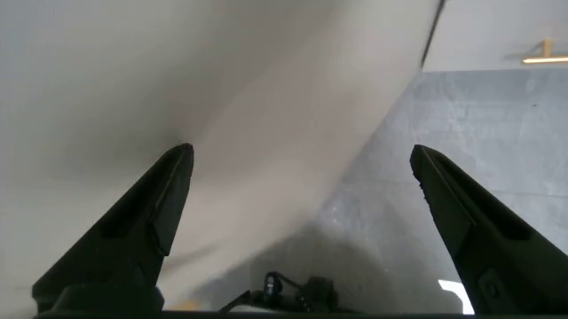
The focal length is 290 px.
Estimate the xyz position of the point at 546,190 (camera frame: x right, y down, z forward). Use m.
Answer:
(0.524, 0.061, 0.570)

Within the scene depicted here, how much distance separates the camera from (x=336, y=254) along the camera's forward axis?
727mm

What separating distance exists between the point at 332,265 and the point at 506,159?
0.453 m

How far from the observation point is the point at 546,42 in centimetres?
41.1

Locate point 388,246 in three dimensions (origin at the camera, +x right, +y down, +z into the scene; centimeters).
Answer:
(24.9, 20.7, 68.2)

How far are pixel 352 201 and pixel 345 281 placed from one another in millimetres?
201

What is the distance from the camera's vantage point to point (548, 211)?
0.569 metres

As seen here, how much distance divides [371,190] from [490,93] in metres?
0.323

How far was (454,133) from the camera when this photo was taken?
629mm

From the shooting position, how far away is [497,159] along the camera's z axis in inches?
23.65

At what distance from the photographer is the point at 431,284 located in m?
0.646

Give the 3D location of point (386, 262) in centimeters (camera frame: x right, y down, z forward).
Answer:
(24.5, 24.5, 68.1)

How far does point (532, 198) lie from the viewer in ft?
1.900

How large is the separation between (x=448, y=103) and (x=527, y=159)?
0.189 m

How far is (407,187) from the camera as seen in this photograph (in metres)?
0.670

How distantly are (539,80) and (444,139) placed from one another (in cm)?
20.0

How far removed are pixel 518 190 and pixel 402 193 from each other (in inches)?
8.78

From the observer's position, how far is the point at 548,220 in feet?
1.865
